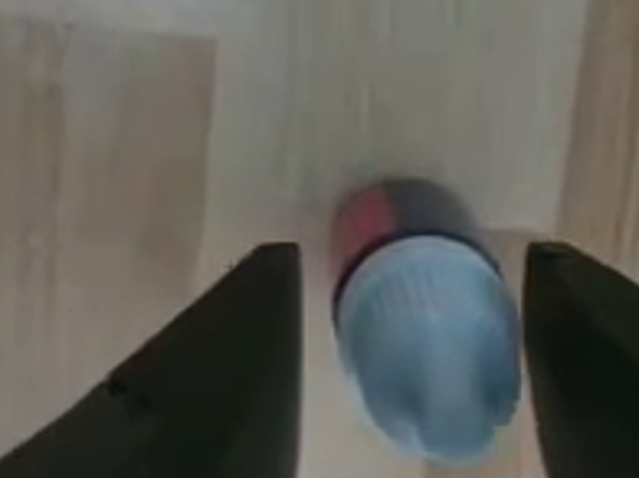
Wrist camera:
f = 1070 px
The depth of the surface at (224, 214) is 133 millimeters.
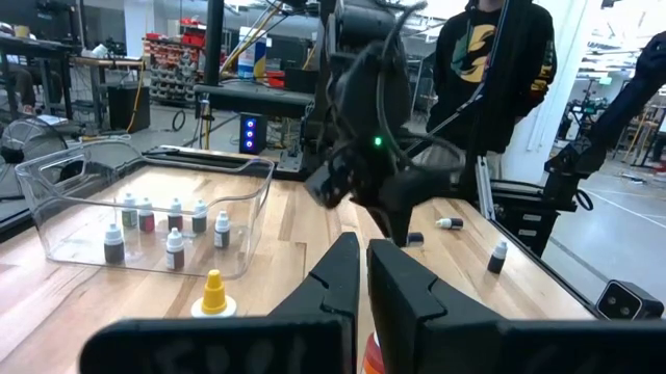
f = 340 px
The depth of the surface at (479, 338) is 41 millimeters.
